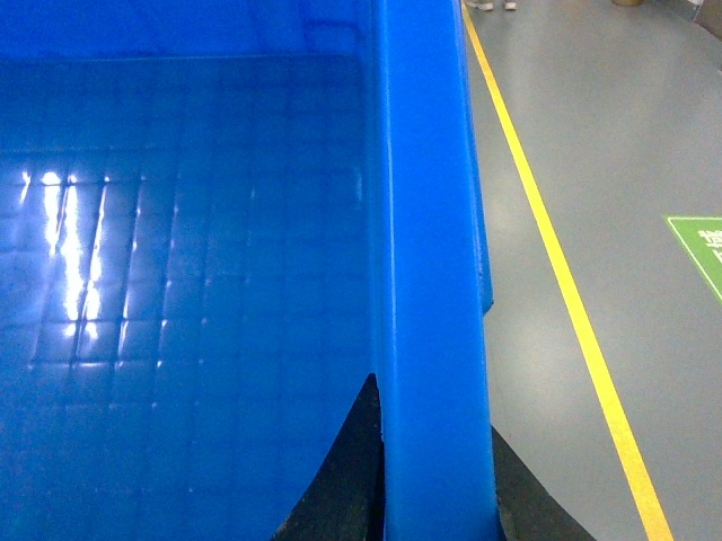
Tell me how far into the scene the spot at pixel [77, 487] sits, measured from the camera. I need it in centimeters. 21.2 centimeters
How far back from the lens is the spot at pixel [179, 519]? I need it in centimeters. 20.6 centimeters
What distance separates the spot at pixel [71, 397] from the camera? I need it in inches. 8.9 inches
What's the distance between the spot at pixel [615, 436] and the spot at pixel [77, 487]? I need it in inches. 51.4 inches
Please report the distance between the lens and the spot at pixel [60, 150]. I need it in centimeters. 26.9 centimeters
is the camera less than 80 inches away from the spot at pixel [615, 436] Yes
